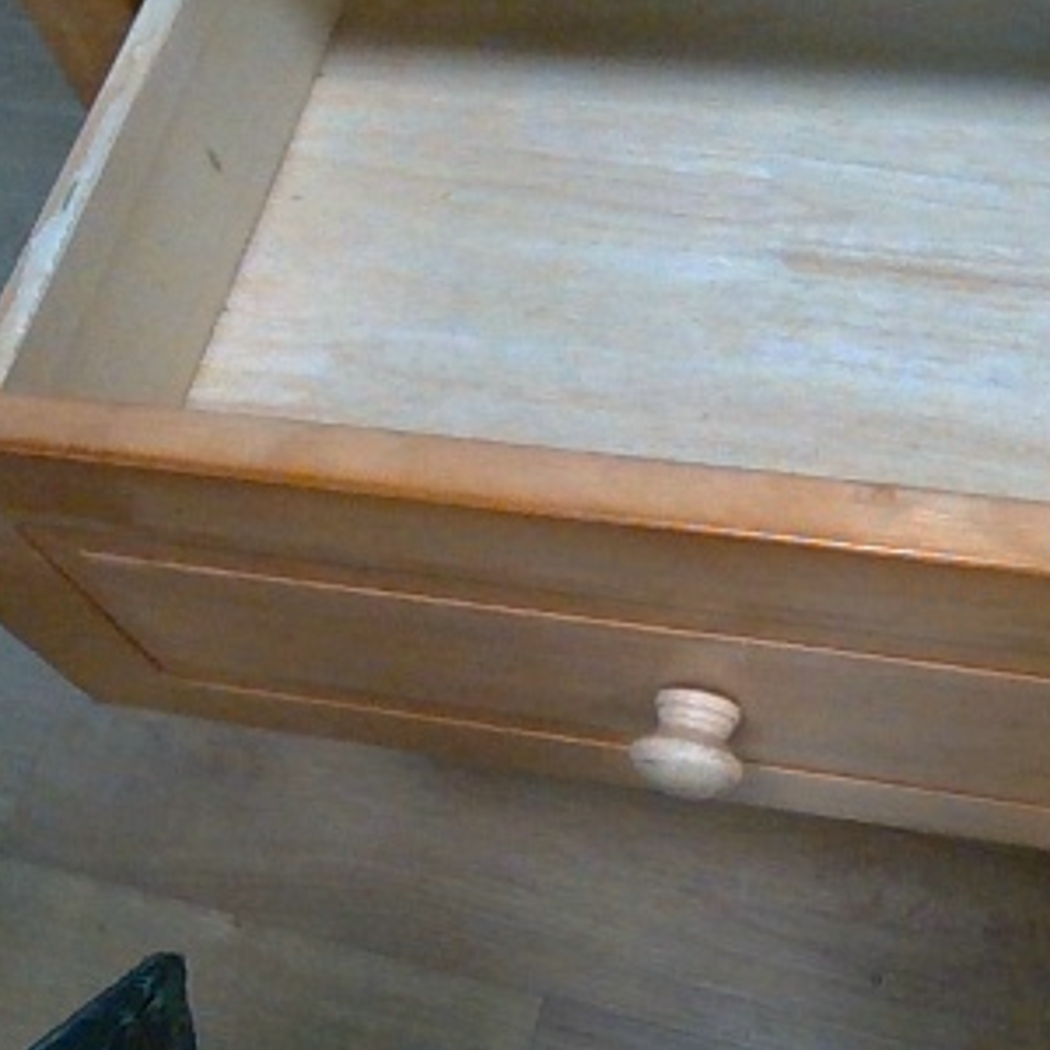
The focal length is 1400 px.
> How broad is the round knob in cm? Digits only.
2.0
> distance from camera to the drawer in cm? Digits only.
38.3
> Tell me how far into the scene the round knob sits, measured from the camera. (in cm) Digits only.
29.2
